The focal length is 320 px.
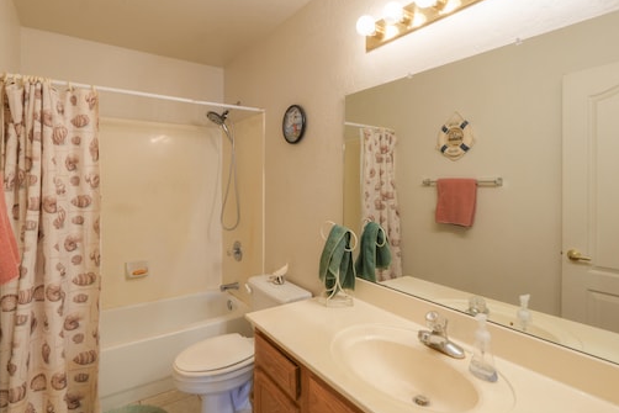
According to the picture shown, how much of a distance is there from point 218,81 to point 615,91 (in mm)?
2693

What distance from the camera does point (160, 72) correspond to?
8.40 ft

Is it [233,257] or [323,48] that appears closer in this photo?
[323,48]

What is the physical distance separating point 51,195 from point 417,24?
1888mm

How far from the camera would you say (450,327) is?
1231 mm

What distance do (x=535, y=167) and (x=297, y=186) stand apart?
1233 millimetres

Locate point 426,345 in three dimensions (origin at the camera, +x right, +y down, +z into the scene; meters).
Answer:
(0.40, 0.48, 1.16)

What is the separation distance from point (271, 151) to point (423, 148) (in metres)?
1.17

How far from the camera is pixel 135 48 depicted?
2393 mm

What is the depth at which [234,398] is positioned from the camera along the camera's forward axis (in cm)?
189

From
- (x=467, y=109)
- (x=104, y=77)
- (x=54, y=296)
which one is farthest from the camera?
(x=104, y=77)

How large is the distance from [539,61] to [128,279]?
9.10 ft

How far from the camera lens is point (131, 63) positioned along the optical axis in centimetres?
243

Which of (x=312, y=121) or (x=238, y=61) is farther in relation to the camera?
(x=238, y=61)

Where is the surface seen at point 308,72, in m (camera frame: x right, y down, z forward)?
(-0.01, -0.78, 1.84)

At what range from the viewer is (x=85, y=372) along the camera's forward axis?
1.77 meters

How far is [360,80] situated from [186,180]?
181cm

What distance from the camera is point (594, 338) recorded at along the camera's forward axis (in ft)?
3.11

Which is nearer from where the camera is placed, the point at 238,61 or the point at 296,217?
the point at 296,217

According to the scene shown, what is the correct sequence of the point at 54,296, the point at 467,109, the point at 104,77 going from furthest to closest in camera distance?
the point at 104,77, the point at 54,296, the point at 467,109

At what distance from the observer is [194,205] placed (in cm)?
280

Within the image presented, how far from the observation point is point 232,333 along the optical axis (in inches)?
84.8

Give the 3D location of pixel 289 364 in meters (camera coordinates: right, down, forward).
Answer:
(-0.07, 0.55, 1.17)
